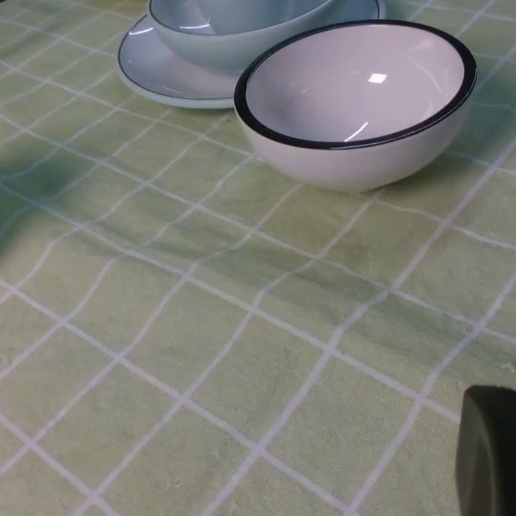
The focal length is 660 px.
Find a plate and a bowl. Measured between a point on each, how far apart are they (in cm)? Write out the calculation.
Plate: at (161, 76), depth ≈ 43.4 cm
Bowl: at (353, 95), depth ≈ 35.1 cm
Difference across the image ≈ 11.9 cm
Depth difference = 43.4 − 35.1 = 8.3 cm
Total distance = √(difference across the image² + depth difference²) = √(11.9² + 8.3²) = 14.5 cm
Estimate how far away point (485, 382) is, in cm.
24.7
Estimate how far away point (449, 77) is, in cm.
31.7
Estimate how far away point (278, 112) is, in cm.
34.0
